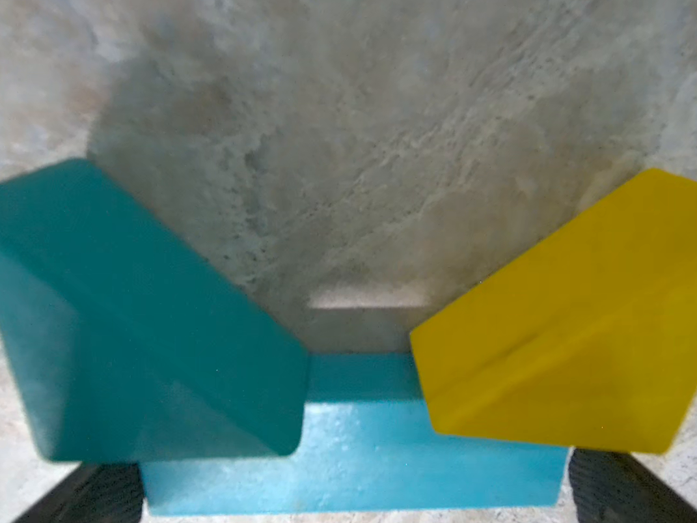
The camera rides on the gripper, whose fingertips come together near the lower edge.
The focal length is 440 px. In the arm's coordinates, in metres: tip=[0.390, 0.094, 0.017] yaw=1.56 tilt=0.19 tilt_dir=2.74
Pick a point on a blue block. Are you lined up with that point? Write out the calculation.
Blue block: at (373, 460)
Going straight down, the gripper lands at: (353, 493)
Gap right in the picture ≈ 0.004 m
Gap up in the picture ≈ 0.012 m
Picture right, in the arm's axes = (cos(yaw), sin(yaw)) = (cos(1.56), sin(1.56)) = (0.011, 1.000)
Picture up, in the arm's axes = (-sin(yaw), cos(yaw)) = (-1.000, 0.011)
Move = gap right · picture right + gap up · picture up = 0.004 · (0.011, 1.000) + 0.012 · (-1.000, 0.011) = (-0.012, 0.004) m
New position = tip + move = (0.390, 0.094) + (-0.012, 0.004) = (0.378, 0.098) m
Length of the move = √((-0.012)² + 0.004²) = 0.013 m
Lined up (within 0.02 m)? 0.013 < 0.02, so yes
